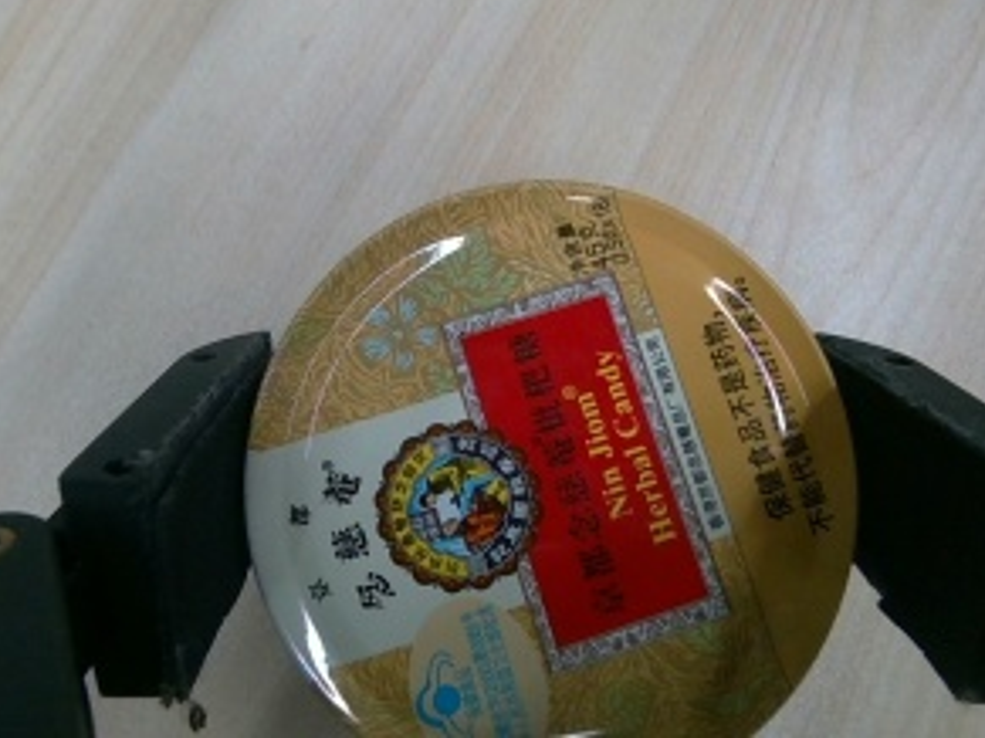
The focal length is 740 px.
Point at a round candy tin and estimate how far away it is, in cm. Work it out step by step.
Pixel: (550, 492)
Opposite edges: (252, 458), (851, 458)
Size in the image = 851 - 252 = 599 px
Actual size ~ 6.6 cm
Distance = focal length * actual size / size in the image = 740 * 6.6 / 599 = 8.2 cm
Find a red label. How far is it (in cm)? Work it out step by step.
Pixel: (614, 560)
Opposite edges: (532, 319), (632, 621)
Size in the image = sqrt((632 - 532)**2 + (621 - 319)**2) = 318 px
Actual size ~ 3.4 cm
Distance = focal length * actual size / size in the image = 740 * 3.4 / 318 = 7.9 cm
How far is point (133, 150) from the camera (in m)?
0.129
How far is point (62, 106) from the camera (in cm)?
13.0
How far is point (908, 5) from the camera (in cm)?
14.3
